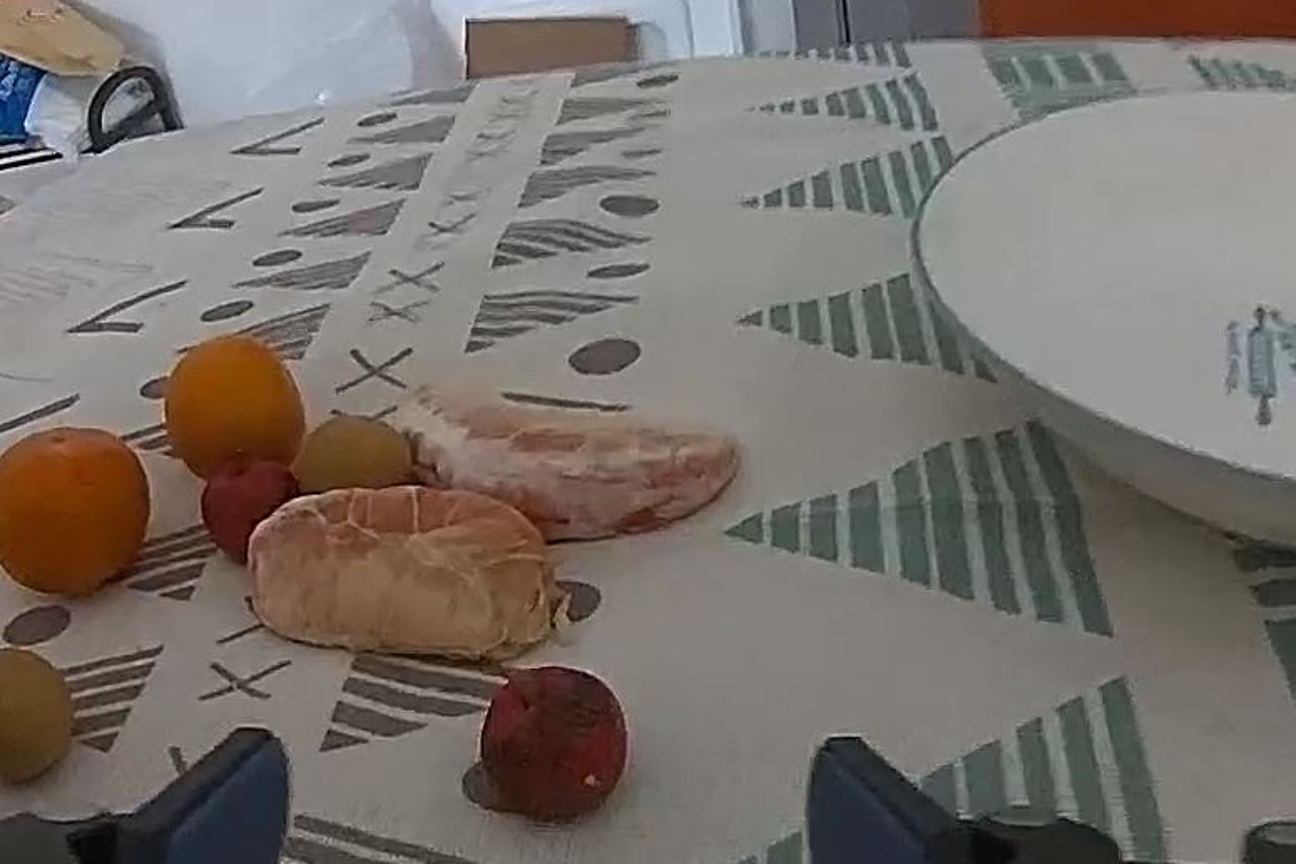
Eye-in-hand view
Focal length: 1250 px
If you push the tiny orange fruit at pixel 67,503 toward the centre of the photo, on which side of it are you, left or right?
left

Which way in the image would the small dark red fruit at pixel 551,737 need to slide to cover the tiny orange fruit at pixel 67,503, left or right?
left

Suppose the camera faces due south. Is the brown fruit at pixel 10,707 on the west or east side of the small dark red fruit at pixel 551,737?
east

